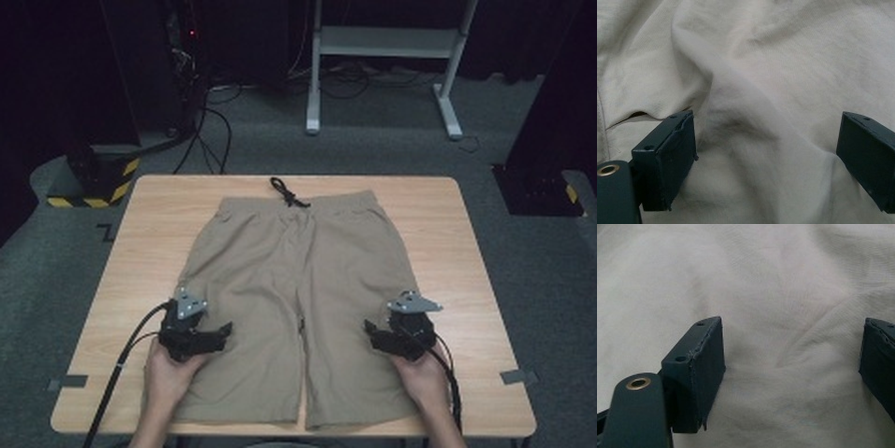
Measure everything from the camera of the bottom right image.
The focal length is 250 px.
- Now find how far the cloth at (788, 264) is from pixel (678, 357). No need to be exact.
- Approx. 87mm.
- Pixel (793, 437) from pixel (853, 229), distance? No need to be exact.
- Approx. 118mm.
- Depth reading at the cloth at (788, 264)? No need to be exact.
- Approx. 134mm.
- What depth does the camera see pixel (793, 437) at? No need to be exact.
- Approx. 87mm.
- Are the camera and pixel (713, 225) separated by more than 100mm?
- Yes.
